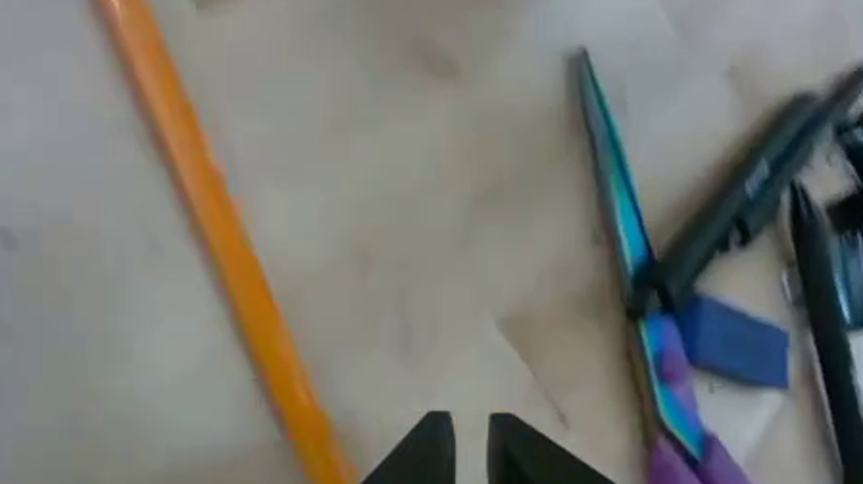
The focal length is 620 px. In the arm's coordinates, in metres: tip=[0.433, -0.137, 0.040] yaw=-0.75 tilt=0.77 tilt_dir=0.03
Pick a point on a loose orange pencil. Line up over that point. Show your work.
Loose orange pencil: pixel (223, 239)
Going straight down, the gripper lands at: (395, 437)
Error right in the image ~ -0.038 m
Error up in the image ~ 0.037 m
Image right, in the arm's axes = (cos(yaw), sin(yaw)) = (cos(-0.75), sin(-0.75)) = (0.732, -0.682)
Image up, in the arm's axes = (-sin(yaw), cos(yaw)) = (0.682, 0.732)
Move = error right * image right + error up * image up = -0.038 * (0.732, -0.682) + 0.037 * (0.682, 0.732) = (-0.003, 0.053) m
Target = tip + move = (0.433, -0.137) + (-0.003, 0.053) = (0.430, -0.084) m
Length of the move = sqrt((-0.003)**2 + 0.053**2) = 0.053 m
Lined up before moving (within 0.02 m)? 0.053 >= 0.02, so no
